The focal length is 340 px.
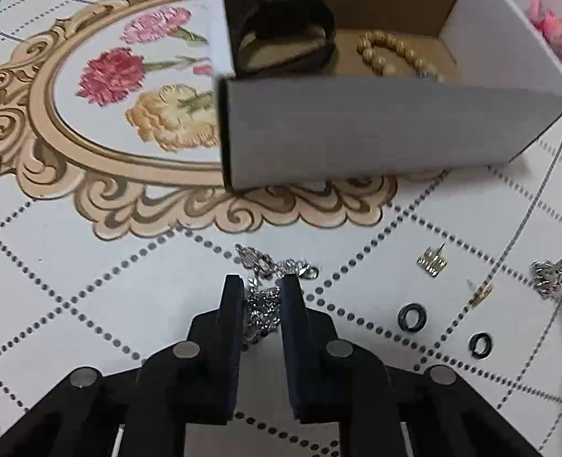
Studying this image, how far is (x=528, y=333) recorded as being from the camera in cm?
14.4

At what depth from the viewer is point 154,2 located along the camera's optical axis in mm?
191

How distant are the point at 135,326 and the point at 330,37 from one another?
175mm

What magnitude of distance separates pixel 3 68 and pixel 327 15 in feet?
0.75

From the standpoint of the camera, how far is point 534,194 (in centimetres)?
17.5

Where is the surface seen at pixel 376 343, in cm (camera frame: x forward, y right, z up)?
(13.6, 4.1, -5.0)

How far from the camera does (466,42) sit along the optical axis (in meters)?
0.18

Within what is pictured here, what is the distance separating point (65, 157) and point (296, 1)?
15.4cm

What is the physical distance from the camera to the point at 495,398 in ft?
0.43

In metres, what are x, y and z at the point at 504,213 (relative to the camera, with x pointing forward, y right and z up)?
(0.166, 0.131, 0.005)

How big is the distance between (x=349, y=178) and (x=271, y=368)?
0.308ft

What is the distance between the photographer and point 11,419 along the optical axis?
99 mm

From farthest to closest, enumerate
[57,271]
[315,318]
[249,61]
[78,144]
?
[249,61] > [78,144] > [57,271] > [315,318]

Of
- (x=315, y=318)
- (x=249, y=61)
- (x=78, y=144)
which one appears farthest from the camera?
(x=249, y=61)

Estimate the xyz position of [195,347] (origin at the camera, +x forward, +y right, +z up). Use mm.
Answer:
(84, -22, -32)

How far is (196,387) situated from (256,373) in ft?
0.19

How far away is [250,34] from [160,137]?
3.48 inches

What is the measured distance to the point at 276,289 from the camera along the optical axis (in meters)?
0.14

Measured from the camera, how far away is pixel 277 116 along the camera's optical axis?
10.4 centimetres

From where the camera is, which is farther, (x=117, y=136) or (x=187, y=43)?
(x=187, y=43)

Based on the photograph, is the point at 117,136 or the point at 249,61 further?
the point at 249,61

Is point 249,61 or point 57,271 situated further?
point 249,61

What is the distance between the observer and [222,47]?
8.7 cm
